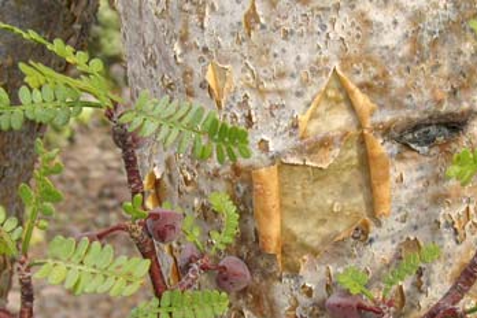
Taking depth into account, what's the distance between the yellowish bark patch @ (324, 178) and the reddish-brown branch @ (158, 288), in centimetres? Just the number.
4.7
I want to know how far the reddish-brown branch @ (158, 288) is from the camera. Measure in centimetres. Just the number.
31.5
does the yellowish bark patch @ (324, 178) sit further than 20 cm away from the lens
yep
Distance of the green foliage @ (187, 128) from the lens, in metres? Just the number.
0.299
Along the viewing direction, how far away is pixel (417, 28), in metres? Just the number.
0.322
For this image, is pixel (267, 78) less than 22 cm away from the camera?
nope
